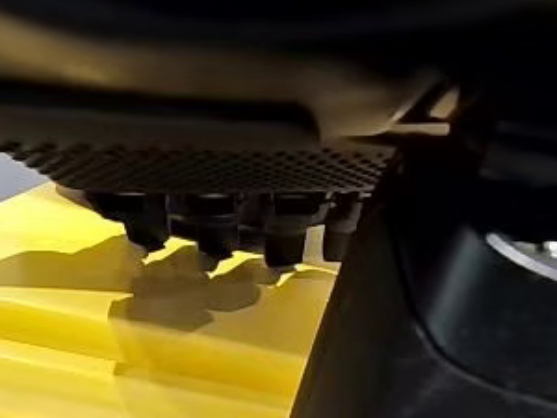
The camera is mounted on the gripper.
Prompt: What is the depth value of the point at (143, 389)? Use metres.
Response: 0.112 metres.

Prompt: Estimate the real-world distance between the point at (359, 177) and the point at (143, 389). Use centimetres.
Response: 6.5 centimetres.

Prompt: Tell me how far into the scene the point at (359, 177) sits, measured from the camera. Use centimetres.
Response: 8.3 centimetres.

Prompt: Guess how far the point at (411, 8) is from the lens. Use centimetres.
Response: 4.8 centimetres.

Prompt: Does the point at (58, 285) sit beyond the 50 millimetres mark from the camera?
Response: Yes.

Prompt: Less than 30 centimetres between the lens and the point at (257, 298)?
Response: Yes.

